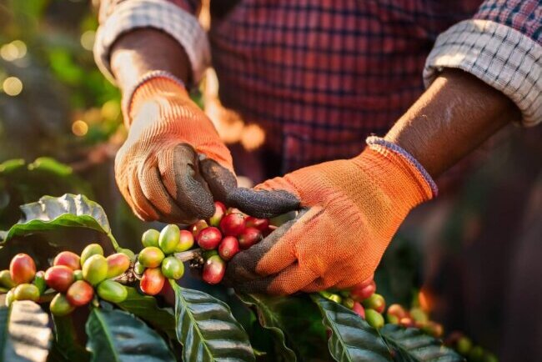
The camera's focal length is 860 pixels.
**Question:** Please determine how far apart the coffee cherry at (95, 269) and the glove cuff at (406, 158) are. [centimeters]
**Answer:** 25.5

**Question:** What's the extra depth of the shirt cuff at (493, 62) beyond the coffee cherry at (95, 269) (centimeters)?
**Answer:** 13.1

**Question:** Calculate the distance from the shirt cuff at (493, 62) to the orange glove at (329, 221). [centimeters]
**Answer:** 18.9

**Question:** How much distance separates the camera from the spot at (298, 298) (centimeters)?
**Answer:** 62.5

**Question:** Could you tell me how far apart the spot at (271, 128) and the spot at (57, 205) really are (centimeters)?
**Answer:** 30.1

